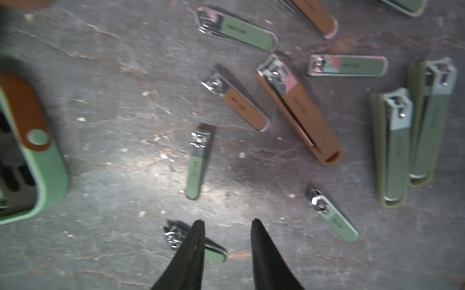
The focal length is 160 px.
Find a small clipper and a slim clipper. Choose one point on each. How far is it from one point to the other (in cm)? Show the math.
Small clipper: at (216, 256), depth ≈ 14.9 cm
Slim clipper: at (199, 163), depth ≈ 13.5 cm
Difference across the image ≈ 8.2 cm
Depth difference = 14.9 - 13.5 = 1.4 cm
Distance = sqrt(difference across the image^2 + depth difference^2) = sqrt(8.2^2 + 1.4^2) = 8.3 cm
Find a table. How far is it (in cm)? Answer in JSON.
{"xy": [101, 175], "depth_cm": 14.0}
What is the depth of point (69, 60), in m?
0.13
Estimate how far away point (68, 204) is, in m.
0.15
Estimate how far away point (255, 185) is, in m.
0.14
